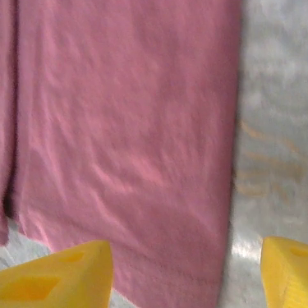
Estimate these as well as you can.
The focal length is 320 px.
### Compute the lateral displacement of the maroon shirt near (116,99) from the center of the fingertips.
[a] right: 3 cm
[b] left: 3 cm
[b]

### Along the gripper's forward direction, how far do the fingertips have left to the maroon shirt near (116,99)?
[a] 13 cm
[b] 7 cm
[b]

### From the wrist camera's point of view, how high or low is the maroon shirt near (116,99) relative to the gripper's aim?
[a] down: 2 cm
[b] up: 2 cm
[b]

